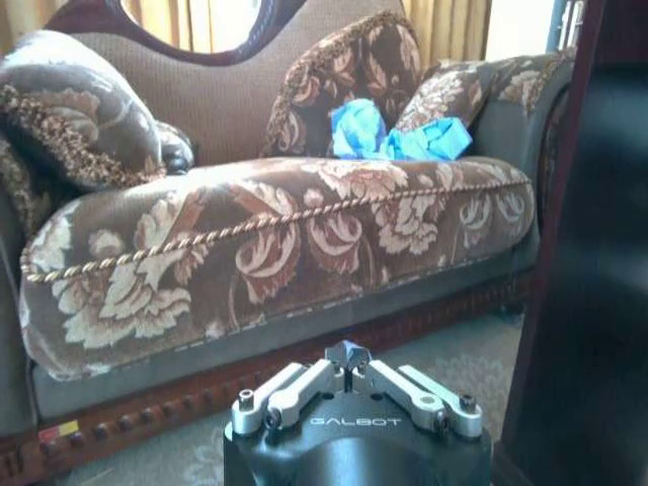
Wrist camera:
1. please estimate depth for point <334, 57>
1370 mm.
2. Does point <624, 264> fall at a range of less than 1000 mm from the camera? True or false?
True.
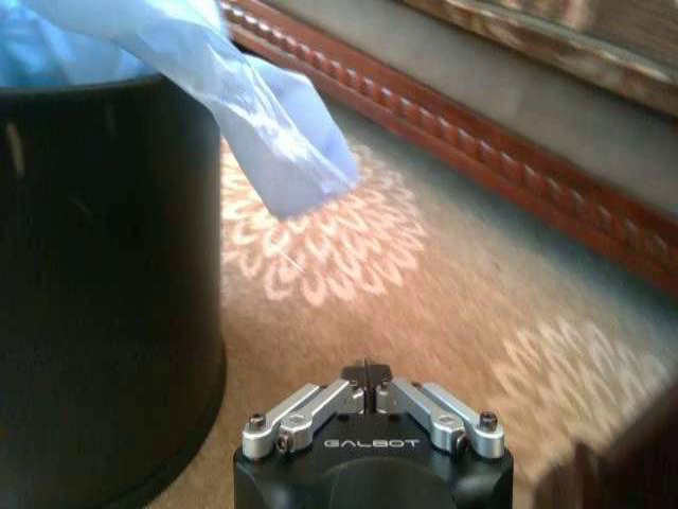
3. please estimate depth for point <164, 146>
179 mm.
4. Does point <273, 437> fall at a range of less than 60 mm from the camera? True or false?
False.
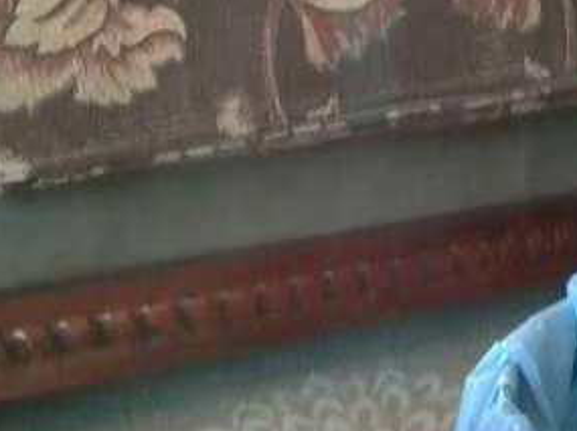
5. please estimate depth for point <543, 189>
808 mm.
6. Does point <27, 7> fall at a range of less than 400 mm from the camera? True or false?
False.
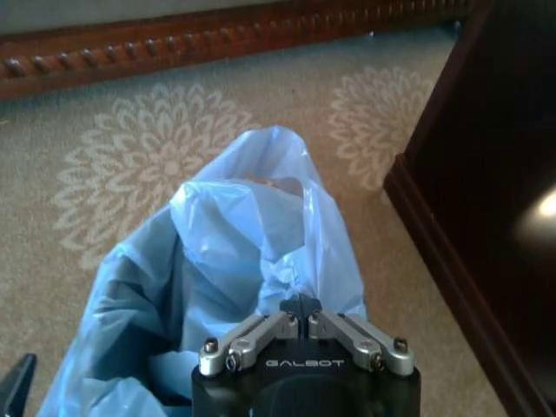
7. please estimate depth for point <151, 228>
255 mm.
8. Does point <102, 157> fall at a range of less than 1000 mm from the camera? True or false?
True.
